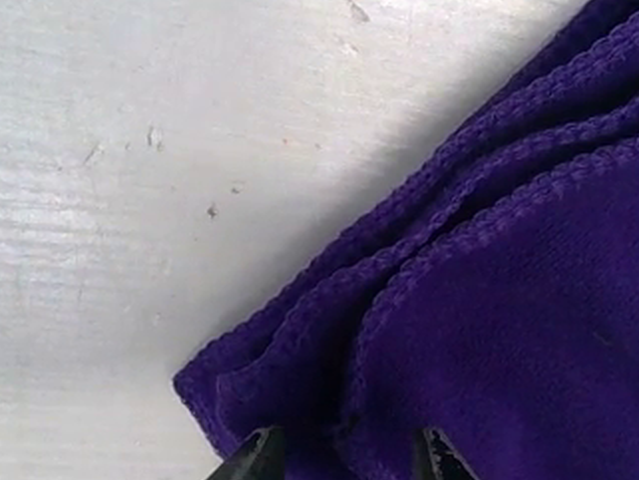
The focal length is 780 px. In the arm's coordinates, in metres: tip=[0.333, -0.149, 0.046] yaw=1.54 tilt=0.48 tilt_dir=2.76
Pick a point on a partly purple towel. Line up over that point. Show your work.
Partly purple towel: at (612, 293)
Going straight down, the gripper lands at: (341, 406)
Offset right in the picture ≈ 0.056 m
Offset up in the picture ≈ 0.021 m
Picture right, in the arm's axes = (cos(yaw), sin(yaw)) = (cos(1.54), sin(1.54)) = (0.031, 1.000)
Picture up, in the arm's axes = (-sin(yaw), cos(yaw)) = (-1.000, 0.031)
Move = offset right * picture right + offset up * picture up = 0.056 * (0.031, 1.000) + 0.021 * (-1.000, 0.031) = (-0.019, 0.057) m
Goal = tip + move = (0.333, -0.149) + (-0.019, 0.057) = (0.314, -0.092) m
Distance to move = sqrt((-0.019)^2 + 0.057^2) = 0.060 m
Already lined up (within 0.02 m)? 0.060 >= 0.02, so no
